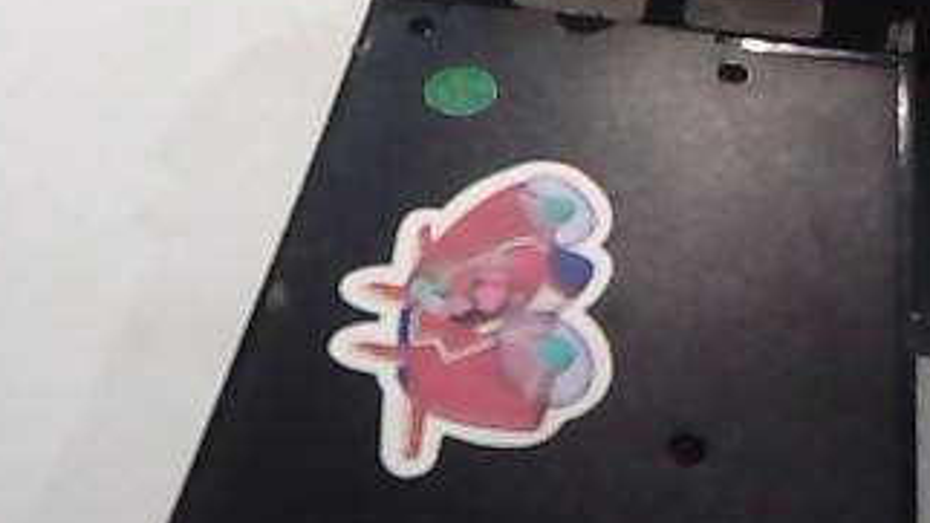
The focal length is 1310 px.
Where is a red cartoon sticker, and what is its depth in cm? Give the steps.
Position in the image: (483, 351)
Edges: (372, 375), (611, 265)
Apparent size = √((611 - 372)² + (375 - 265)²) = 263 px
True size ≈ 3.5 cm
Depth = focal length × true size / apparent size = 1310 × 3.5 / 263 = 17.4 cm
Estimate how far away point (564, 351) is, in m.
0.16
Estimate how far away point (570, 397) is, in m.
0.16
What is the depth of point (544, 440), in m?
0.15
